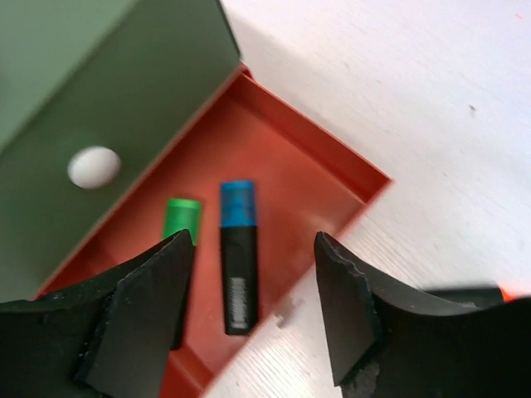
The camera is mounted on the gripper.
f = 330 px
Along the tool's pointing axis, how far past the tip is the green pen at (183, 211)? Approximately 2.5 inches.
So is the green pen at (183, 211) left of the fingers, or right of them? Left, judging by the image.
